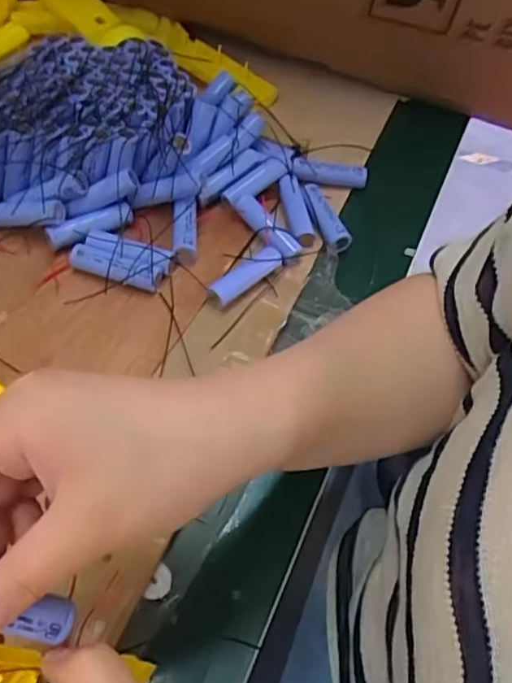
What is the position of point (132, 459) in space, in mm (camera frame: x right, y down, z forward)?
(-43, 42, 219)

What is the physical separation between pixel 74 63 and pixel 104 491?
0.411m

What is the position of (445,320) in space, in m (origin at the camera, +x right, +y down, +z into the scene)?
(0.103, -0.011, 0.339)

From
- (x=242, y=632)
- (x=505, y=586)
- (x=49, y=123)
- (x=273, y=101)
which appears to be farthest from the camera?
(x=273, y=101)

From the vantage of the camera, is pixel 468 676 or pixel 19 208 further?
pixel 19 208

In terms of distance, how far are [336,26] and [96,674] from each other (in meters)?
0.553

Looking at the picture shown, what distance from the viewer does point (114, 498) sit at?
8.53 inches

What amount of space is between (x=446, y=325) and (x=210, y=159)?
0.249 meters

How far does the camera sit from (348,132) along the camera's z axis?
619 mm

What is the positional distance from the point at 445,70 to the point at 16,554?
54.8cm

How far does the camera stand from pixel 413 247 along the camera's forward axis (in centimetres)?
52.3

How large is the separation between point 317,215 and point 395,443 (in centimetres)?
24.5

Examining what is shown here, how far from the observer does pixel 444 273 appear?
36.0 centimetres

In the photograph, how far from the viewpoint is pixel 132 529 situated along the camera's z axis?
219 millimetres

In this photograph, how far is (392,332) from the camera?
337 mm

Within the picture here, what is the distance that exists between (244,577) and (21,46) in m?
0.466

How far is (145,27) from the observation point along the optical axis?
665mm

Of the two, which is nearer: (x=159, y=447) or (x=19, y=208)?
(x=159, y=447)

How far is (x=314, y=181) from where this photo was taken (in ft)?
1.776

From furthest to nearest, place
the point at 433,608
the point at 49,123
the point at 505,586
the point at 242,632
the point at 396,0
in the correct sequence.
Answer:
the point at 396,0, the point at 49,123, the point at 242,632, the point at 433,608, the point at 505,586

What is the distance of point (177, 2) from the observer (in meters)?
0.596

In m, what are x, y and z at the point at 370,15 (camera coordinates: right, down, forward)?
(0.101, -0.286, 0.551)

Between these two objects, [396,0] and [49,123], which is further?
[396,0]
